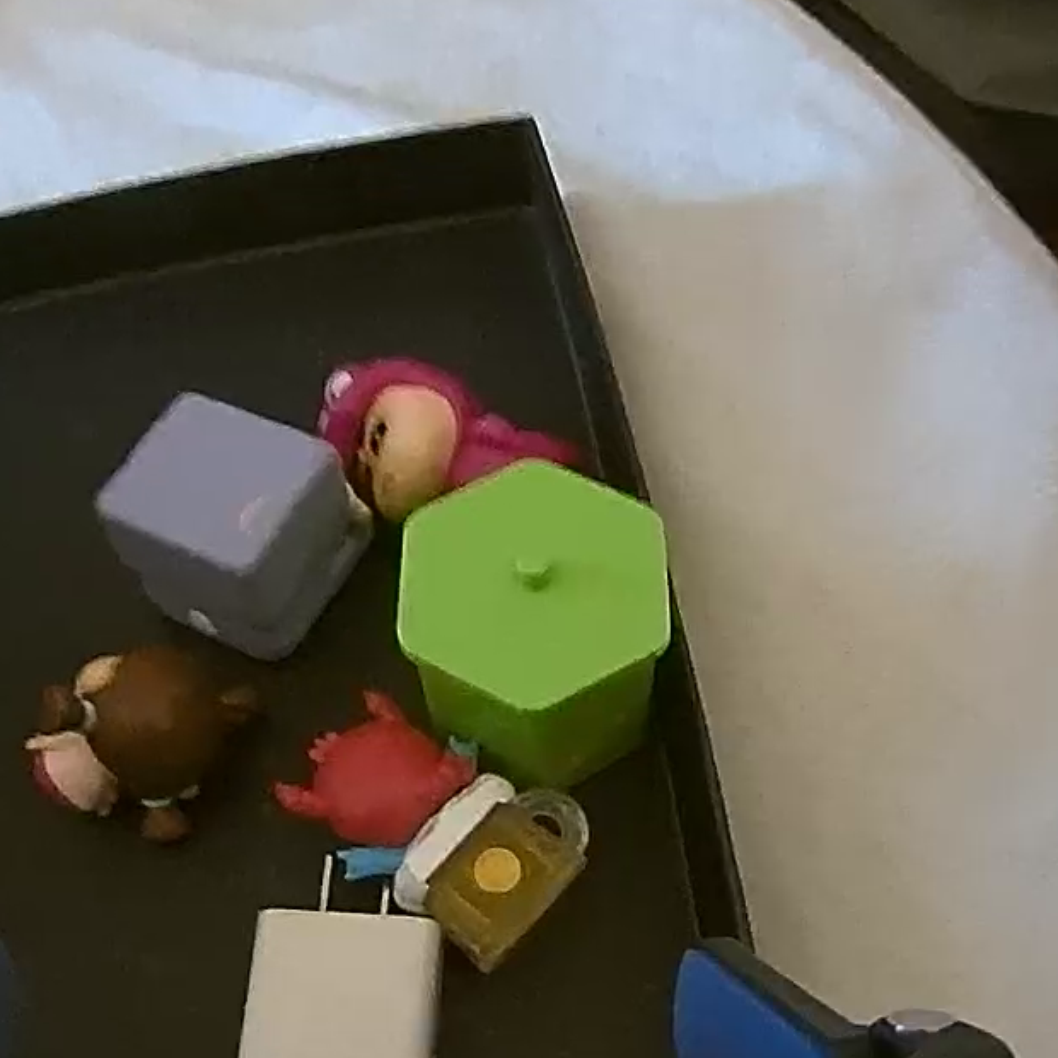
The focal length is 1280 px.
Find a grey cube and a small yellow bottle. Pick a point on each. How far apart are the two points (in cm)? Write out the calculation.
Grey cube: at (226, 521), depth ~ 25.2 cm
Small yellow bottle: at (507, 871), depth ~ 22.2 cm
Gap in the image plane ~ 8.3 cm
Depth gap = 25.2 - 22.2 = 3.0 cm
Straight-line distance = sqrt(gap in the image plane**2 + depth gap**2) = sqrt(8.3**2 + 3.0**2) = 8.8 cm
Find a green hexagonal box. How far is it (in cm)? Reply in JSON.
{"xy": [533, 615], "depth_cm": 22.3}
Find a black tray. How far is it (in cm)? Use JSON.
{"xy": [140, 273], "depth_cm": 35.8}
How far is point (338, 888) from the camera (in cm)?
24.4
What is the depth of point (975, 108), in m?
0.393
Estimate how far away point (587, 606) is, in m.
0.222
